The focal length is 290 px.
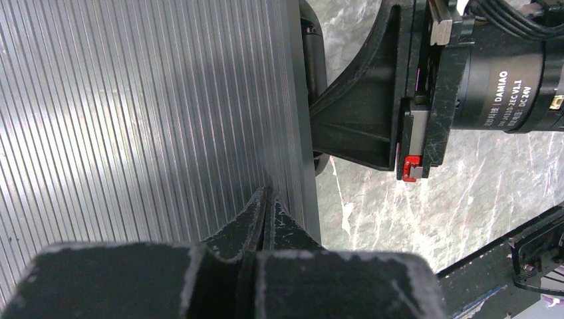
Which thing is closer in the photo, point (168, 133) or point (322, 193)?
point (168, 133)

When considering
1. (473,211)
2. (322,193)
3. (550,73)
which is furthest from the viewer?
(473,211)

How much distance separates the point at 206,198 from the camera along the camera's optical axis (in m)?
0.14

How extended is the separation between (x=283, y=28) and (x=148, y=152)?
0.09 meters

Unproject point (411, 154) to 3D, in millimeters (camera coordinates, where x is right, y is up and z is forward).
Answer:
(72, 4, 157)

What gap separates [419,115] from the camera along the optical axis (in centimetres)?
14.2

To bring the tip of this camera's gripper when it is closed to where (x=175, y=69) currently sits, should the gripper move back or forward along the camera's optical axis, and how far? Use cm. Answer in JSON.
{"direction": "back", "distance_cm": 2.0}

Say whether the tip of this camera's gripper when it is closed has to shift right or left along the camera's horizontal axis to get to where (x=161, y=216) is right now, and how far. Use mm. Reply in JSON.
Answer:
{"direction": "left", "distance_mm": 53}

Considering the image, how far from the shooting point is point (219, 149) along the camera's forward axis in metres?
0.14

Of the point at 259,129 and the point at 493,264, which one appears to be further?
the point at 493,264

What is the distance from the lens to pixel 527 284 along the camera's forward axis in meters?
0.39

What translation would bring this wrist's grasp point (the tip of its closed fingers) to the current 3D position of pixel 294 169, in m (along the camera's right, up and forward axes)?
(0.013, 0.013, 0.006)

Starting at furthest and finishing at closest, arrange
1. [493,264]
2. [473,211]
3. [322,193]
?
[493,264], [473,211], [322,193]

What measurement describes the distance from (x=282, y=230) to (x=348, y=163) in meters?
0.21

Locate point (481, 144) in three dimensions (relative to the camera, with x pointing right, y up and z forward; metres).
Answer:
(0.243, 0.020, 0.345)

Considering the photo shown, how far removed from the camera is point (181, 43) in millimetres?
128

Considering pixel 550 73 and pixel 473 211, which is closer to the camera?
pixel 550 73

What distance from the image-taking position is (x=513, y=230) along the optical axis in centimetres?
40.0

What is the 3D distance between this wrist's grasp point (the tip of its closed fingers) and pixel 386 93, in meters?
0.09

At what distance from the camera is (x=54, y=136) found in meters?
0.12

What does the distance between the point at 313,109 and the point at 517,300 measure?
1.493ft

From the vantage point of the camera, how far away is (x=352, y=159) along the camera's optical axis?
19.1 centimetres

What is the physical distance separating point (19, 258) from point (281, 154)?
13.3cm

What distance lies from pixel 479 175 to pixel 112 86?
0.39 meters

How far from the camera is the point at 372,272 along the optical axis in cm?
3.2

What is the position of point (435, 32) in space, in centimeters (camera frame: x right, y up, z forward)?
(6.1, 5.1, 11.2)

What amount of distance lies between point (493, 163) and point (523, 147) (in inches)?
2.22
